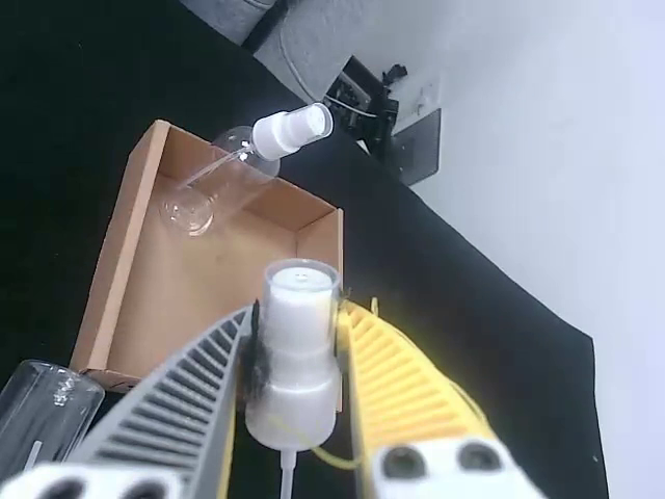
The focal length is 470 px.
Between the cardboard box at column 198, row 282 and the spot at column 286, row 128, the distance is fourteen centimetres.
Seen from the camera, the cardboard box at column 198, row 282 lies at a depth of thirty-three centimetres.
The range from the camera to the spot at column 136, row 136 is thirty-four centimetres.
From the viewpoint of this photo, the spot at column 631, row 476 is seventy-two centimetres away.
